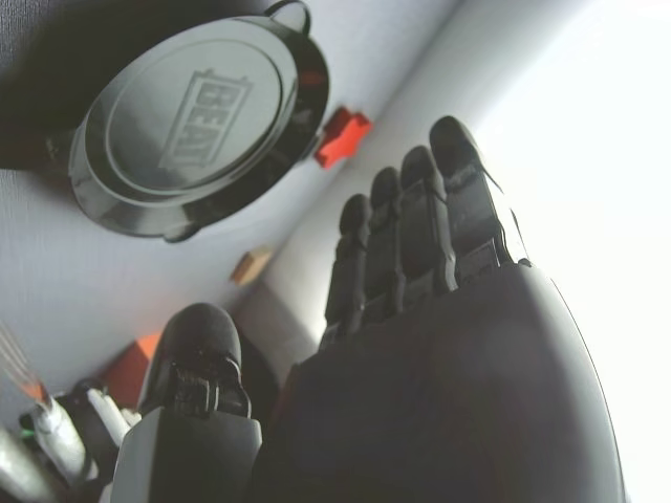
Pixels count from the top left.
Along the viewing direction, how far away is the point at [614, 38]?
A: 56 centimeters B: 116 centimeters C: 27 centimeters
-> C: 27 centimeters
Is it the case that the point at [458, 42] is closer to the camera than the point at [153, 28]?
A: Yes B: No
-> B: No
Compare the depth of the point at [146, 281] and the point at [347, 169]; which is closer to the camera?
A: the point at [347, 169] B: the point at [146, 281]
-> B: the point at [146, 281]
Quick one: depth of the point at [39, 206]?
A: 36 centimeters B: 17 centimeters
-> B: 17 centimeters
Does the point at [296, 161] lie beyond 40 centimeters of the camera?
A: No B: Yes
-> A: No
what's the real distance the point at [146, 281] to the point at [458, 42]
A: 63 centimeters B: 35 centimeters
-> B: 35 centimeters
